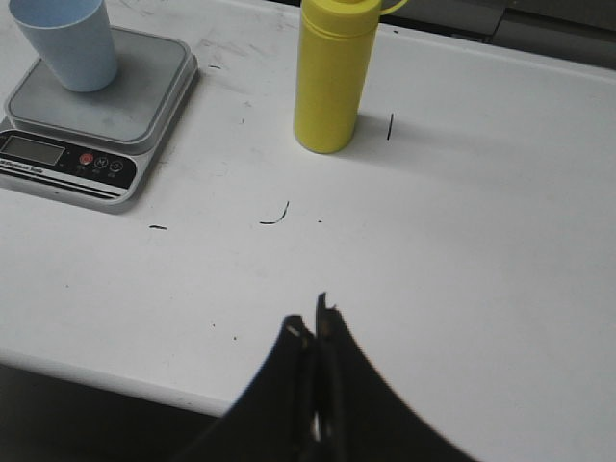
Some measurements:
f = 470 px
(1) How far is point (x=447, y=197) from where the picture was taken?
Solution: 47.5 centimetres
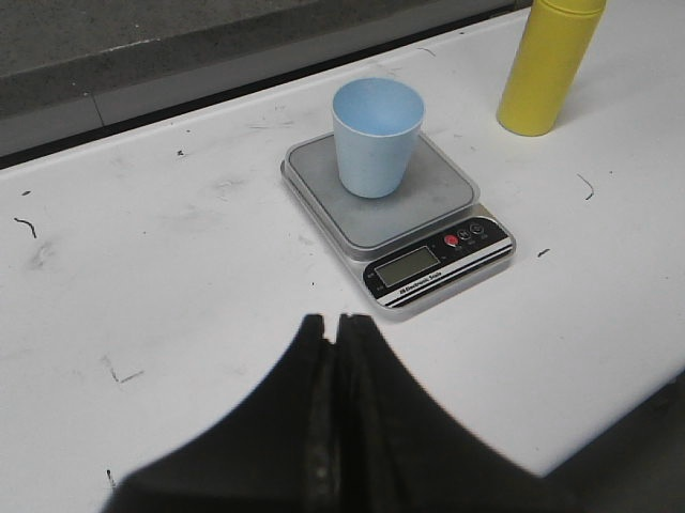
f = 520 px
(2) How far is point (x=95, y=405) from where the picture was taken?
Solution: 37.8 centimetres
